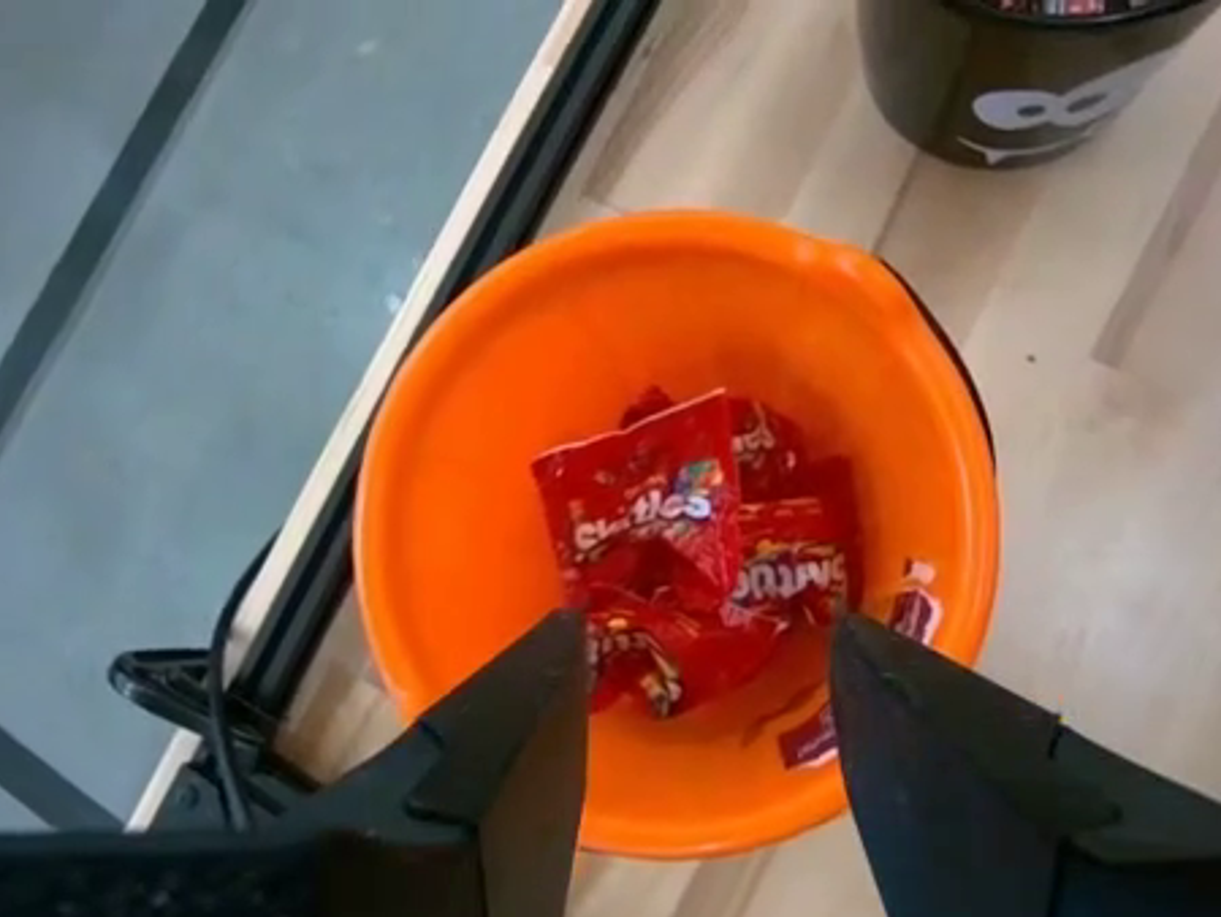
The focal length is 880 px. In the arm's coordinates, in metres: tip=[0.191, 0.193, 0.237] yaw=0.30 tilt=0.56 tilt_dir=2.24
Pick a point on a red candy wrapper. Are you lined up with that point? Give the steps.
Red candy wrapper: pixel (638, 486)
Spot straight below the gripper: (797, 651)
Gap right in the image: about -0.048 m
Gap up in the image: about 0.055 m
Image right, in the arm's axes = (cos(yaw), sin(yaw)) = (cos(0.30), sin(0.30)) = (0.955, 0.296)
Image up, in the arm's axes = (-sin(yaw), cos(yaw)) = (-0.296, 0.955)
Move = gap right * image right + gap up * image up = -0.048 * (0.955, 0.296) + 0.055 * (-0.296, 0.955) = (-0.062, 0.038) m
New position = tip + move = (0.191, 0.193) + (-0.062, 0.038) = (0.129, 0.231) m
Distance to move = sqrt((-0.062)^2 + 0.038^2) = 0.073 m
Lined up (within 0.02 m)? 0.073 >= 0.02, so no
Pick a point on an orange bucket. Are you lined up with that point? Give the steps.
Orange bucket: pixel (693, 302)
Spot straight below the gripper: (797, 651)
Gap right in the image: about -0.022 m
Gap up in the image: about 0.103 m
Image right, in the arm's axes = (cos(yaw), sin(yaw)) = (cos(0.30), sin(0.30)) = (0.955, 0.296)
Image up, in the arm's axes = (-sin(yaw), cos(yaw)) = (-0.296, 0.955)
Move = gap right * image right + gap up * image up = -0.022 * (0.955, 0.296) + 0.103 * (-0.296, 0.955) = (-0.051, 0.092) m
New position = tip + move = (0.191, 0.193) + (-0.051, 0.092) = (0.140, 0.285) m
Distance to move = sqrt((-0.051)^2 + 0.092^2) = 0.105 m
Lined up (within 0.02 m)? 0.105 >= 0.02, so no
